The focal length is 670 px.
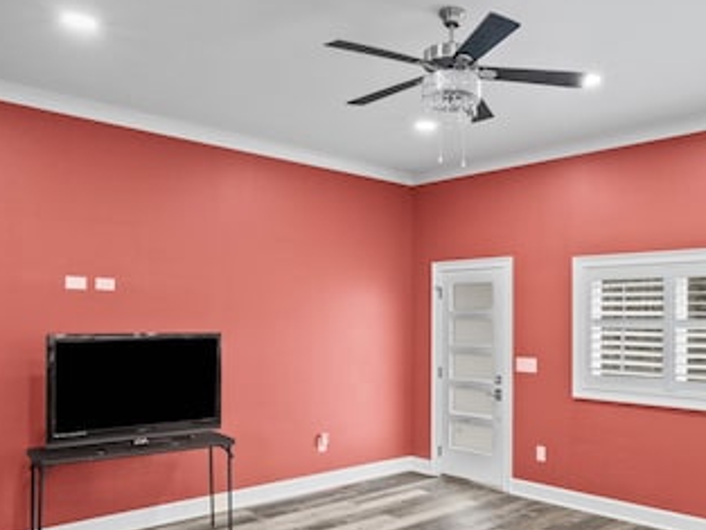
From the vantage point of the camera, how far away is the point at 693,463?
435 centimetres

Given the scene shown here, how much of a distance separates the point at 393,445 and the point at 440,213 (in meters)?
2.31

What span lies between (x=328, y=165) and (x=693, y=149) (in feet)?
10.1

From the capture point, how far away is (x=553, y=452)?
17.4 ft

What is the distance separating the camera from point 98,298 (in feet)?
16.1

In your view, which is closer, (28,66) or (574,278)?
(28,66)

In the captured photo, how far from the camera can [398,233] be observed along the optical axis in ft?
21.9

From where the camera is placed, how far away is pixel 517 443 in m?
5.60

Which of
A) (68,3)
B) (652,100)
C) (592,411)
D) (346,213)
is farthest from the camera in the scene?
(346,213)

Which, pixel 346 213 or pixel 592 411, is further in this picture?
pixel 346 213

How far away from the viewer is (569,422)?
5.19 metres

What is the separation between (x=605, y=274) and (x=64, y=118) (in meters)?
4.01

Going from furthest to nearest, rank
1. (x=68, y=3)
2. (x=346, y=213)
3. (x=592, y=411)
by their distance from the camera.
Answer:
(x=346, y=213) > (x=592, y=411) > (x=68, y=3)

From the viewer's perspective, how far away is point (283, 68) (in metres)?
4.05

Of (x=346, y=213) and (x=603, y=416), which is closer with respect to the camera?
(x=603, y=416)

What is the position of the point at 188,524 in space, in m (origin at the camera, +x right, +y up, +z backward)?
(-1.16, -1.89, -5.05)

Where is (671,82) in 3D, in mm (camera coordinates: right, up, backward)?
(1959, 1123, -3890)

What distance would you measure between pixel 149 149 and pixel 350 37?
7.28 feet

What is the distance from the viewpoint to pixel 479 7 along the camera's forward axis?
311cm

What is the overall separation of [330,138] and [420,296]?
1948 mm

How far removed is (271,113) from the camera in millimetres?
4944

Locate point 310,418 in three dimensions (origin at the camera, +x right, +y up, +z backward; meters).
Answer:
(-0.33, -1.33, -5.85)

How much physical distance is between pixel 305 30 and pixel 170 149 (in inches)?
82.8
